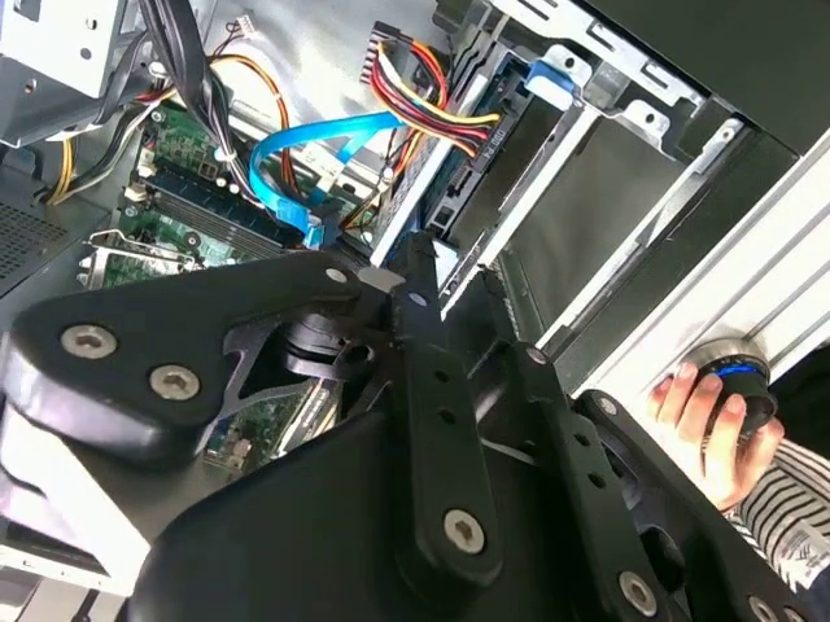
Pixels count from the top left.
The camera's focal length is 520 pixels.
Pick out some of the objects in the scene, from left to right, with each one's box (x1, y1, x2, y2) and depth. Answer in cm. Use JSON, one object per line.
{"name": "black cable bundle", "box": [93, 32, 148, 126], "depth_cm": 23.9}
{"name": "green motherboard", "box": [104, 106, 307, 474], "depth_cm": 32.5}
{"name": "black cable bundle", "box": [140, 0, 255, 200], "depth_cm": 19.6}
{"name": "blue flat cable", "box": [249, 113, 402, 236], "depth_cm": 18.2}
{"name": "blue flat cable", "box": [336, 130, 377, 165], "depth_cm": 28.6}
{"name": "multicolored power cable", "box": [370, 41, 499, 171], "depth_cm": 18.5}

